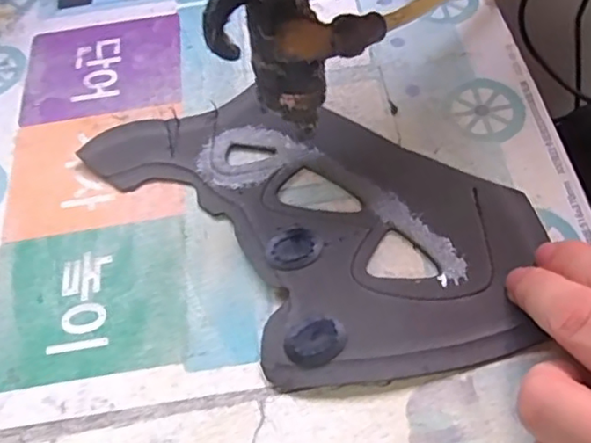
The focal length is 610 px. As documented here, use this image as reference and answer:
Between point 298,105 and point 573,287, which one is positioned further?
point 298,105

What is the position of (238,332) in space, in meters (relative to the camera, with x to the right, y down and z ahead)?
(-0.023, 0.046, 0.251)

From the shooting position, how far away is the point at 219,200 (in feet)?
0.93

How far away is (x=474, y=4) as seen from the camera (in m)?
0.34

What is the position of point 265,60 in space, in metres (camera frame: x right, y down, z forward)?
(-0.011, -0.064, 0.242)

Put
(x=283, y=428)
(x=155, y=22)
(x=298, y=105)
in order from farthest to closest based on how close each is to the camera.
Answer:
(x=155, y=22) > (x=298, y=105) > (x=283, y=428)

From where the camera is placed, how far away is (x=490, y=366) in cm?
22.9

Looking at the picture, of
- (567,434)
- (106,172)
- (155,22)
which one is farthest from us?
(155,22)

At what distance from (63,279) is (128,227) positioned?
0.119 ft

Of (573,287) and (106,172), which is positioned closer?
(573,287)

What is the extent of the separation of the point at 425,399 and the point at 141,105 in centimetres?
20.7

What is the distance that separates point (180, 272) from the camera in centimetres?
27.0

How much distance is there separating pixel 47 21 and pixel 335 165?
209mm

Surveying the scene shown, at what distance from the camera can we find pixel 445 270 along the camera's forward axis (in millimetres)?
252

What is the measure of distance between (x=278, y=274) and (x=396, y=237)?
5.5cm

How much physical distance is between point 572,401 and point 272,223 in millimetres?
143

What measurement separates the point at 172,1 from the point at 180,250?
0.573 ft

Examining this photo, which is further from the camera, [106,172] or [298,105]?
[106,172]

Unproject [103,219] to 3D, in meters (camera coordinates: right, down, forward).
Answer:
(-0.090, -0.001, 0.290)

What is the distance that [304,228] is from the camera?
0.869 ft

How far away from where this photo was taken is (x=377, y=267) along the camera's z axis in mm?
259

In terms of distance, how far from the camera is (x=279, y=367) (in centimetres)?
23.6

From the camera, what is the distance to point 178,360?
0.25 m
